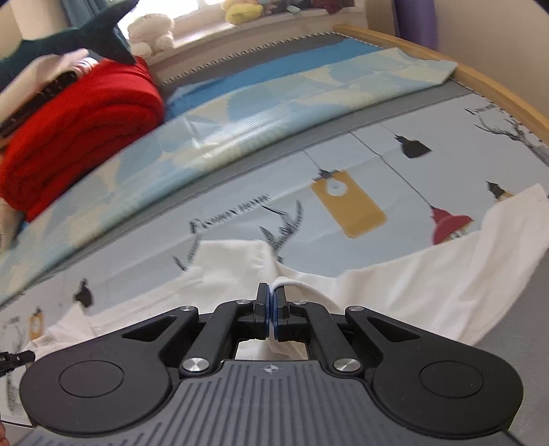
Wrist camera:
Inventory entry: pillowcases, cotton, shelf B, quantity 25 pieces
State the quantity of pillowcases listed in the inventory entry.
25 pieces

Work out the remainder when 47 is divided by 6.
The remainder is 5.

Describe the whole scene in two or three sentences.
A bed with a wooden edge is covered by a grey sheet printed with Christmas-style motifs such as ornaments and antlers. A long piece of white fabric lies across it, with folded textiles at the upper left and soft toys along the top. A black two-fingered gripper reaches in from the bottom of the view.

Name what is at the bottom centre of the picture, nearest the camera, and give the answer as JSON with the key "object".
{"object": "black robotic gripper"}

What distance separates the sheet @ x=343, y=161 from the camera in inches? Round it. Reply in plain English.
The camera is separated from the sheet @ x=343, y=161 by 15 inches.

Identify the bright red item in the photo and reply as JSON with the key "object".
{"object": "folded blanket or towel"}

